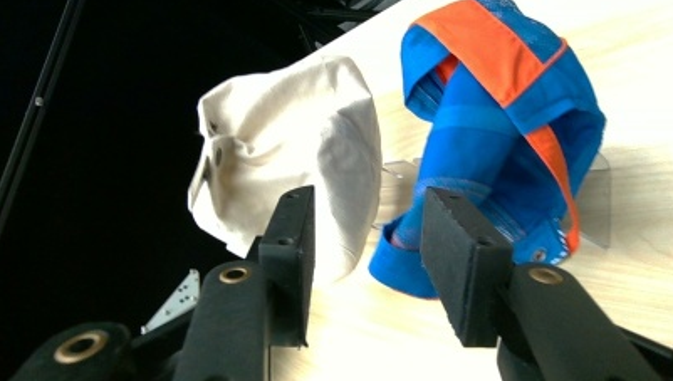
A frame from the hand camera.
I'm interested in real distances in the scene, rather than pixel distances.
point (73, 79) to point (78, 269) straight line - 56.5 cm
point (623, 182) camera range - 27.0 cm
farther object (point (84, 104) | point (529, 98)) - point (84, 104)
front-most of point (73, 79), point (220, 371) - point (220, 371)
